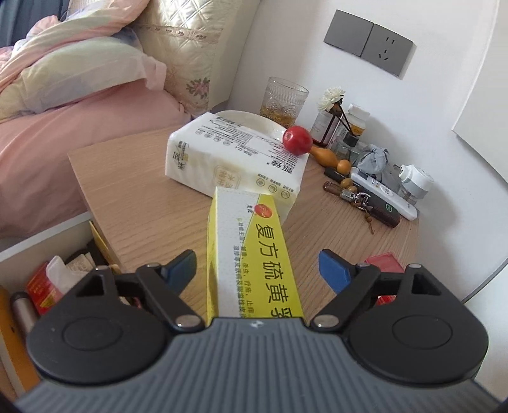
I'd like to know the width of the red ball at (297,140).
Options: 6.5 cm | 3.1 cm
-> 3.1 cm
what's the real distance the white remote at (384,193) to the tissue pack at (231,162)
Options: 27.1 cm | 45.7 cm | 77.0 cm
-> 27.1 cm
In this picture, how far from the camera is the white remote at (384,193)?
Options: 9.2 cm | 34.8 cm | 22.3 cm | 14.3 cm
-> 34.8 cm
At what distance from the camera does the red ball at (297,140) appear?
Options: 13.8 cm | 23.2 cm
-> 23.2 cm
